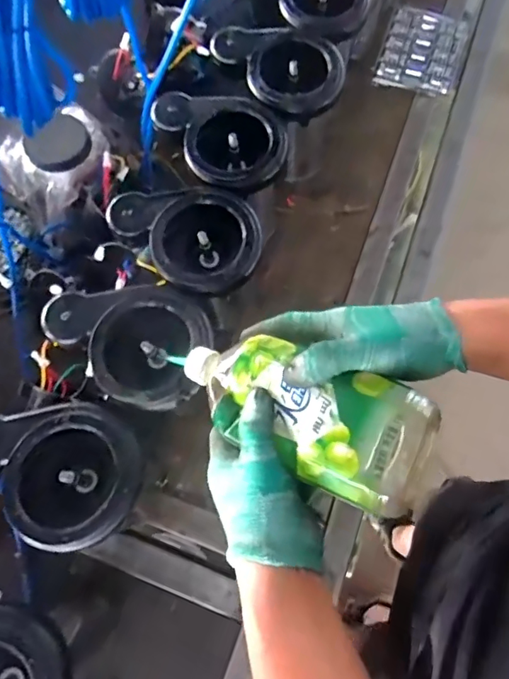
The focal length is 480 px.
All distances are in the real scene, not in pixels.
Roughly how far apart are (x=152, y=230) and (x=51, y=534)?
0.969ft

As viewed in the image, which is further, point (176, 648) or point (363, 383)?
point (176, 648)

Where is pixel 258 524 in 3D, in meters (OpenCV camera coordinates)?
(0.004, 0.124, 0.338)

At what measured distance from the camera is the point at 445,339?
1.145ft

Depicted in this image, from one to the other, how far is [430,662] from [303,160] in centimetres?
64.7

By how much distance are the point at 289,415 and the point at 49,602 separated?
1.312 feet

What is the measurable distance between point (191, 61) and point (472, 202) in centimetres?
133.2

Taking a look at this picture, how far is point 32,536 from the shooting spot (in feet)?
1.399

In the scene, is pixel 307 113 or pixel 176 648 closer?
pixel 307 113

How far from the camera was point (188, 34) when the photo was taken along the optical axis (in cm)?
72.0

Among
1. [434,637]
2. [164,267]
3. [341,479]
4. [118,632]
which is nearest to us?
[341,479]

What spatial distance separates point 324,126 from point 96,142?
0.345 m

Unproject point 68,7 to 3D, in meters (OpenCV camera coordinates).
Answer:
(-0.160, -0.288, 0.409)

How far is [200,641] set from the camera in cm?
63.3

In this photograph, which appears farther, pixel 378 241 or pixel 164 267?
pixel 378 241

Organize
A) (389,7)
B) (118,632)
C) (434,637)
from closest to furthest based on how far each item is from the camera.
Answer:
(434,637) < (118,632) < (389,7)

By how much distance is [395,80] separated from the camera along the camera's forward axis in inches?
29.28

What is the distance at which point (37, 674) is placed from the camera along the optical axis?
40.6cm

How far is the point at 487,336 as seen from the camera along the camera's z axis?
356 millimetres

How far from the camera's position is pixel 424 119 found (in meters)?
0.785

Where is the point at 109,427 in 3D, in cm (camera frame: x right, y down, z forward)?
(-13.1, 7.8, 45.6)

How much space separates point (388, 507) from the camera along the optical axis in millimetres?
327

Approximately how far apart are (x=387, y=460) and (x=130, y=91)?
0.688 meters
